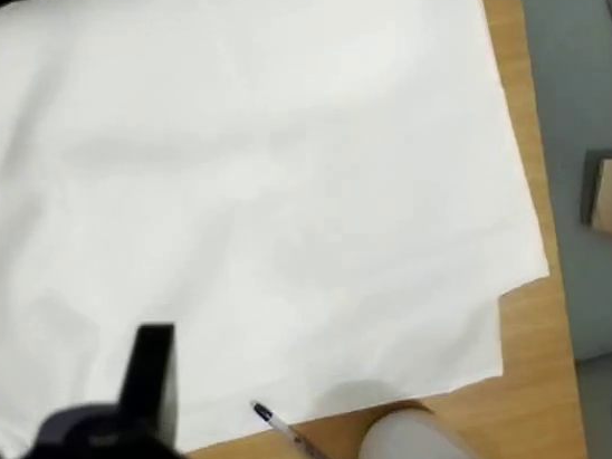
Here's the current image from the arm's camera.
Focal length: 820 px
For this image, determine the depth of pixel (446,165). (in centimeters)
66.5 cm from the camera.
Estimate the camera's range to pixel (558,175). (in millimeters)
1054 mm or so.
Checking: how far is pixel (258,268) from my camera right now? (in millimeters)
Somewhere near 648 mm.
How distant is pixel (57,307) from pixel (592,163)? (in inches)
~28.4 in
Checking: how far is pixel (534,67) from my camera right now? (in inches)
It's about 40.0 in away.
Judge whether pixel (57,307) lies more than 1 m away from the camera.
nope
